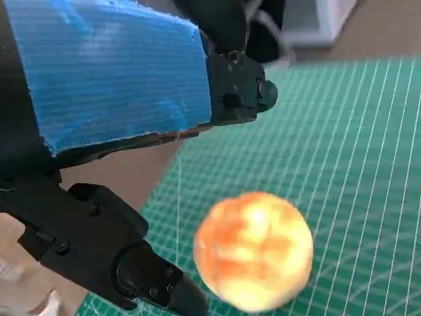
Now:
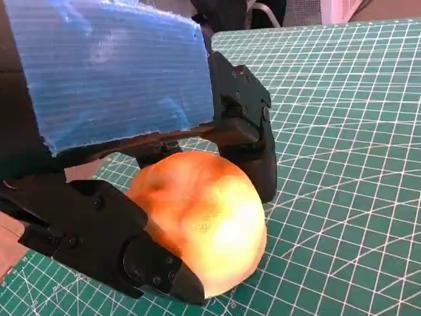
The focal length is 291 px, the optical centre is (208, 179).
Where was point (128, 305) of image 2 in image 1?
out of view
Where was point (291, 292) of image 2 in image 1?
[319, 313]
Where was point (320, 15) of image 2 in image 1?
[318, 19]
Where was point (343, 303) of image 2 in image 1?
out of view
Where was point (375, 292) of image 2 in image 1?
[385, 311]
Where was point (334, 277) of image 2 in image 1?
[352, 300]
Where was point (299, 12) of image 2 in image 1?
[297, 18]
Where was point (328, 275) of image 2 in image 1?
[347, 299]
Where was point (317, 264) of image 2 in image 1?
[337, 290]
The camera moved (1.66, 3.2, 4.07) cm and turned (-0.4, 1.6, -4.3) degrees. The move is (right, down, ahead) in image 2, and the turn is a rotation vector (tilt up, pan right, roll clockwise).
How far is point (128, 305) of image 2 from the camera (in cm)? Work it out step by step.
Match in image 1: out of view, so can't triangulate
Estimated depth ≈ 16.1 cm
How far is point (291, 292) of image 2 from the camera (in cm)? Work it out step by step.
Match in image 1: (319, 313)
Lens distortion: small
With the camera's turn undone = (319, 313) rotated by (0.4, -1.6, 4.3) degrees = (299, 317)
Shift in y = 317 − 292 = 25 px
Pixels from centre = 317 − 179 = 138 px
Depth = (focal length × move down − pixels from centre × move ahead) ÷ shift = (291 × 3.2 − 138 × 4.07) ÷ 25 = (931.2 − 561.66) ÷ 25 = 369.54 ÷ 25 = 14.8 cm
